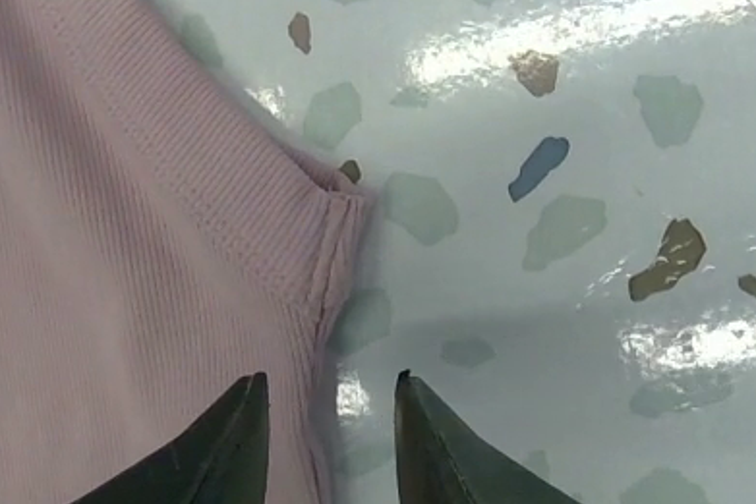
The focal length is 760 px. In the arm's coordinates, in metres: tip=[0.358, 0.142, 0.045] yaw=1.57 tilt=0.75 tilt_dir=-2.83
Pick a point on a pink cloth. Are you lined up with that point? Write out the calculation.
Pink cloth: at (8, 242)
Going straight down, the gripper lands at: (370, 354)
Error right in the image: about -0.097 m
Error up in the image: about 0.025 m
Image right, in the arm's axes = (cos(yaw), sin(yaw)) = (cos(1.57), sin(1.57)) = (0.001, 1.000)
Image up, in the arm's axes = (-sin(yaw), cos(yaw)) = (-1.000, 0.001)
Move = error right * image right + error up * image up = -0.097 * (0.001, 1.000) + 0.025 * (-1.000, 0.001) = (-0.025, -0.097) m
Target = tip + move = (0.358, 0.142) + (-0.025, -0.097) = (0.333, 0.045) m
Length of the move = sqrt((-0.025)^2 + (-0.097)^2) = 0.100 m
Lined up (within 0.02 m)? 0.100 >= 0.02, so no
